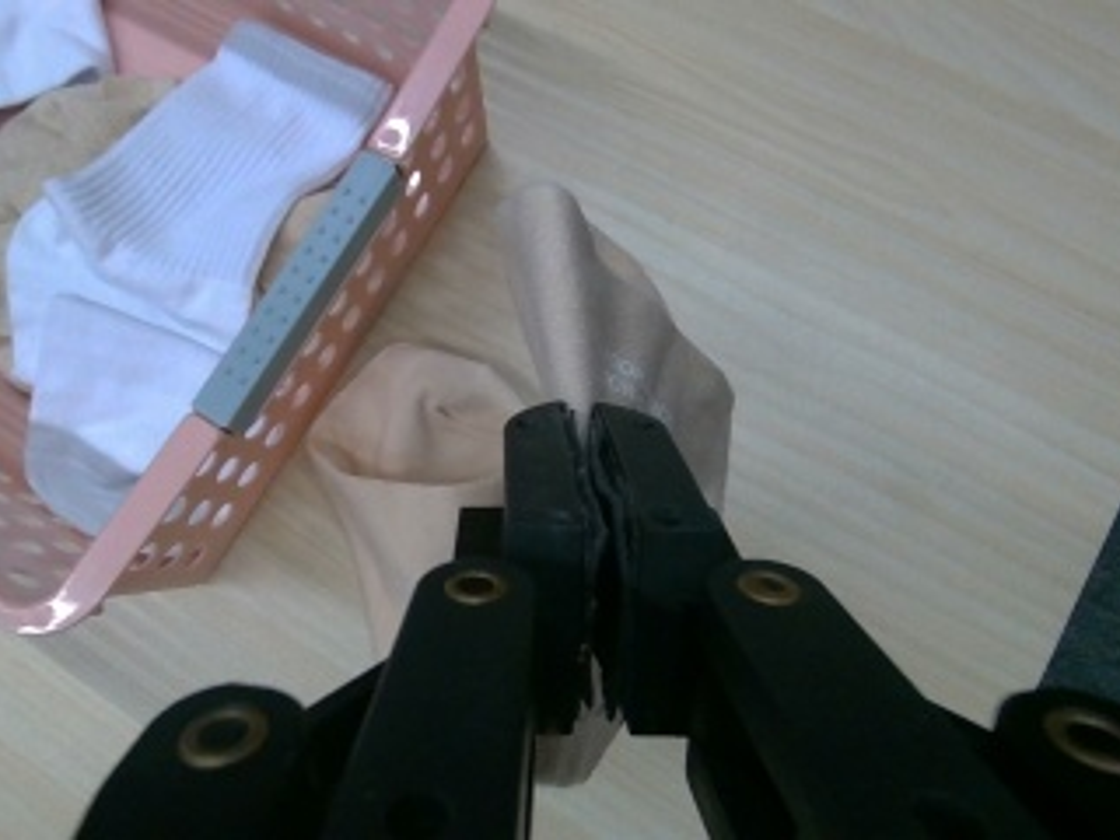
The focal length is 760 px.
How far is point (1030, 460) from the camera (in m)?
0.244
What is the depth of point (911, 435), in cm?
24.9
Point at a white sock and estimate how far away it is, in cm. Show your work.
Pixel: (124, 369)
Edges: (49, 501), (139, 320)
Apparent size = sqrt((139 - 49)^2 + (501 - 320)^2) = 202 px
Actual size ≈ 6.7 cm
Distance from the camera = focal length * actual size / apparent size = 760 * 6.7 / 202 = 25.2 cm
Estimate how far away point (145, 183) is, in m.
0.264
